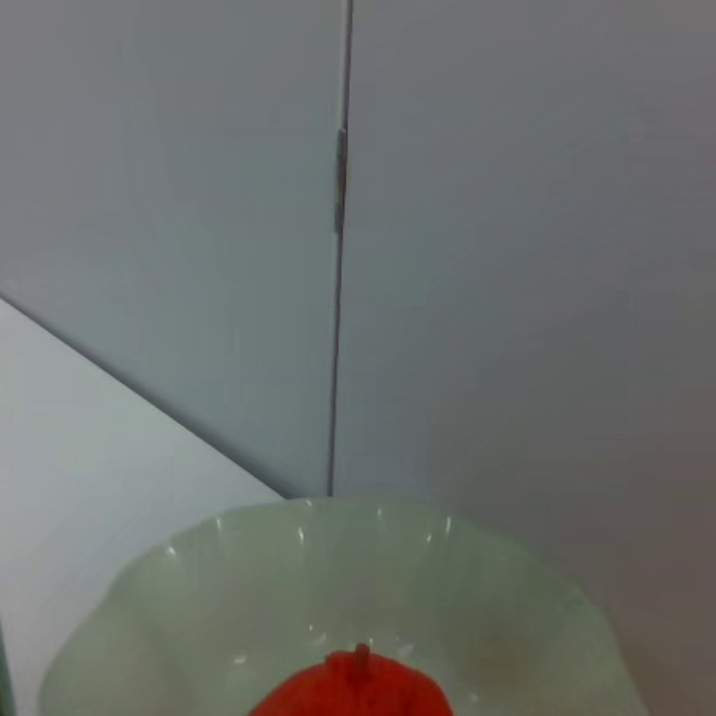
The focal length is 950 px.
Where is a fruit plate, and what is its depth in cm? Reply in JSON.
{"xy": [253, 593], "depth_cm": 42.8}
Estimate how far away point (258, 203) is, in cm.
47.8
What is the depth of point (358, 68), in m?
0.40
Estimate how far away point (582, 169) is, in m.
0.34
